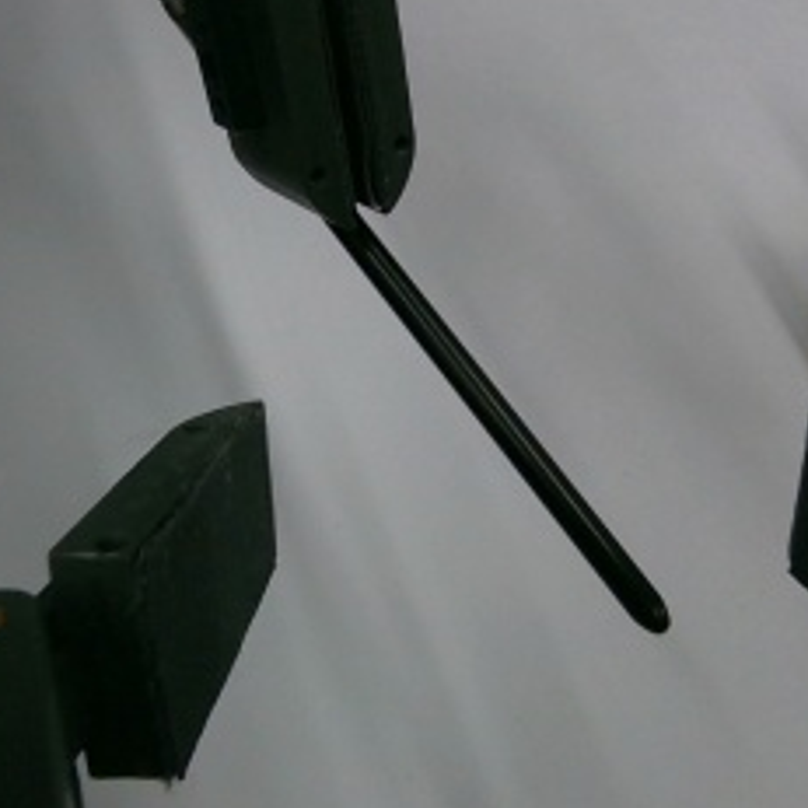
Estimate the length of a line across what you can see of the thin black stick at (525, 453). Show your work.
Physical size: about 8.3 cm
Endpoints: (348, 229), (662, 627)
Size in the image = sqrt((662 - 348)^2 + (627 - 229)^2) = 507 px
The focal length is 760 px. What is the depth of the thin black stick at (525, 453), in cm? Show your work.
Depth = focal length * physical size / size in the image = 760 * 8.3 / 507 = 12.4 cm
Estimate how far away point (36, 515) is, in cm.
17.8
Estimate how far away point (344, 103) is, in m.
0.12
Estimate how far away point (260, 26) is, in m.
0.11
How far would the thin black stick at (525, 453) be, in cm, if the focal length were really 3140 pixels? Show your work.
Depth = focal length * physical size / size in the image = 3140 * 8.3 / 507 = 51.4 cm
